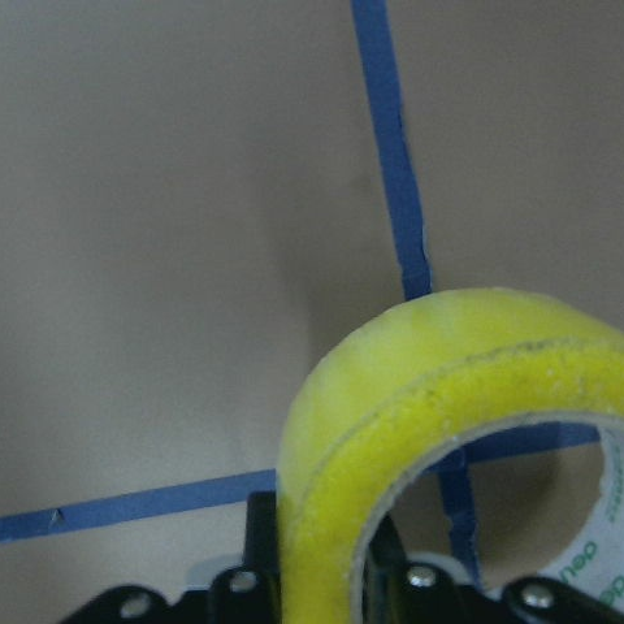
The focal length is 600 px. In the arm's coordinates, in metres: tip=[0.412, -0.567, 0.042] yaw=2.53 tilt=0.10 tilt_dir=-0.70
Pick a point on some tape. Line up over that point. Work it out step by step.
Tape: pixel (455, 367)
Going straight down, the gripper lands at: (313, 529)
Offset right in the image ≈ 0.030 m
Offset up in the image ≈ 0.050 m
Image right, in the arm's axes = (cos(yaw), sin(yaw)) = (cos(2.53), sin(2.53)) = (-0.819, 0.574)
Image up, in the arm's axes = (-sin(yaw), cos(yaw)) = (-0.574, -0.819)
Move = offset right * image right + offset up * image up = 0.030 * (-0.819, 0.574) + 0.050 * (-0.574, -0.819) = (-0.053, -0.024) m
Goal = tip + move = (0.412, -0.567) + (-0.053, -0.024) = (0.359, -0.591) m
Length of the move = sqrt((-0.053)^2 + (-0.024)^2) = 0.058 m
Already lined up (within 0.02 m)? 0.058 >= 0.02, so no
